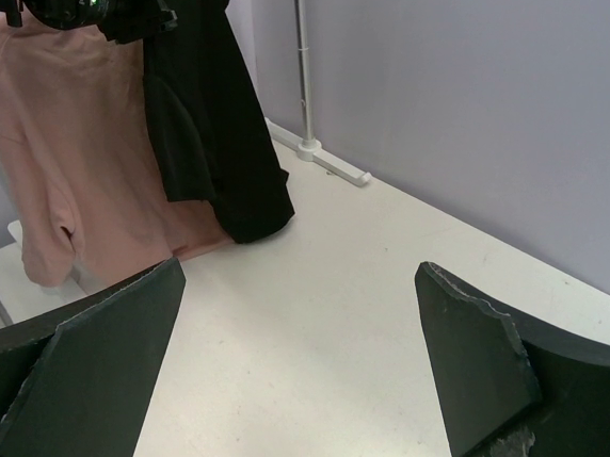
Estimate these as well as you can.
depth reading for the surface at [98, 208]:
22.5 inches
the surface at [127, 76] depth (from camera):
24.5 inches
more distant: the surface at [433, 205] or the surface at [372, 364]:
The surface at [433, 205]
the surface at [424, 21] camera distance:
26.9 inches
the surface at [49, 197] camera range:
20.4 inches
